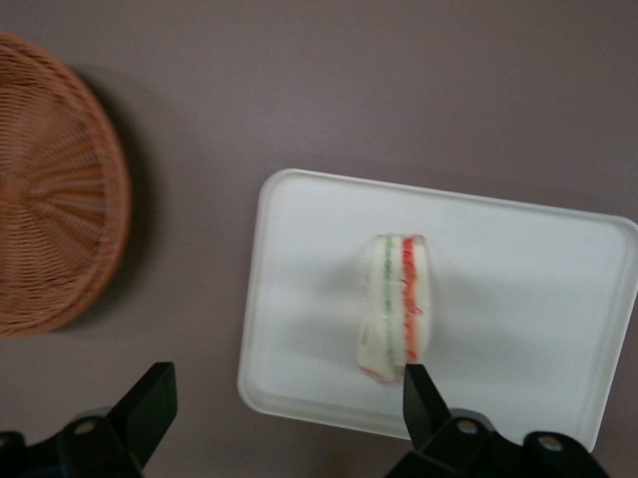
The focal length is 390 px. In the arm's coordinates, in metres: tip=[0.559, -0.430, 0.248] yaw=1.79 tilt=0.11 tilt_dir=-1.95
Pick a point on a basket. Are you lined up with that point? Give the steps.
Basket: pixel (65, 188)
Going straight down, the gripper lands at: (329, 269)
Offset right in the picture ≈ -0.275 m
Offset up in the picture ≈ 0.088 m
Picture right, in the arm's axes = (cos(yaw), sin(yaw)) = (cos(1.79), sin(1.79)) = (-0.217, 0.976)
Picture up, in the arm's axes = (-sin(yaw), cos(yaw)) = (-0.976, -0.217)
Move = offset right * picture right + offset up * picture up = -0.275 * (-0.217, 0.976) + 0.088 * (-0.976, -0.217) = (-0.026, -0.287) m
New position = tip + move = (0.559, -0.430) + (-0.026, -0.287) = (0.533, -0.717) m
Distance to move = sqrt((-0.026)^2 + (-0.287)^2) = 0.288 m
Lined up (within 0.02 m)? 0.288 >= 0.02, so no
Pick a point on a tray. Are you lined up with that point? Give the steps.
Tray: pixel (534, 283)
Going straight down, the gripper lands at: (329, 269)
Offset right in the picture ≈ 0.206 m
Offset up in the picture ≈ -0.014 m
Picture right, in the arm's axes = (cos(yaw), sin(yaw)) = (cos(1.79), sin(1.79)) = (-0.217, 0.976)
Picture up, in the arm's axes = (-sin(yaw), cos(yaw)) = (-0.976, -0.217)
Move = offset right * picture right + offset up * picture up = 0.206 * (-0.217, 0.976) + (-0.014) * (-0.976, -0.217) = (-0.031, 0.204) m
New position = tip + move = (0.559, -0.430) + (-0.031, 0.204) = (0.528, -0.226) m
Distance to move = sqrt((-0.031)^2 + 0.204^2) = 0.206 m
Lined up (within 0.02 m)? 0.206 >= 0.02, so no
